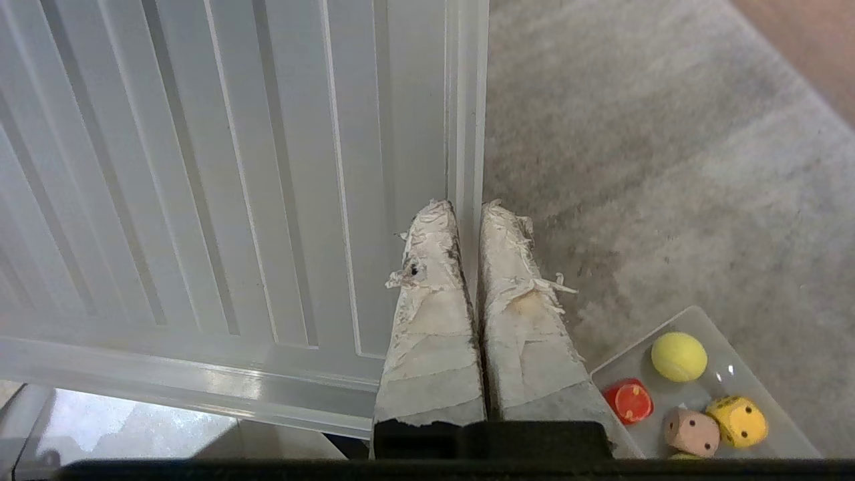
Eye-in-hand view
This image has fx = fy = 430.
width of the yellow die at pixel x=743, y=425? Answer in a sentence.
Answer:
In reality, the yellow die at pixel x=743, y=425 is 5 centimeters wide.
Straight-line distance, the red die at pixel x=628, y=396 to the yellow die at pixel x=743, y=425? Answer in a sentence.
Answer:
Taking depth into account, the red die at pixel x=628, y=396 and the yellow die at pixel x=743, y=425 are 14 centimeters apart.
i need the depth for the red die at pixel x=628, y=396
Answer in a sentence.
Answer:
The picture puts the red die at pixel x=628, y=396 at a depth of 56 centimeters.
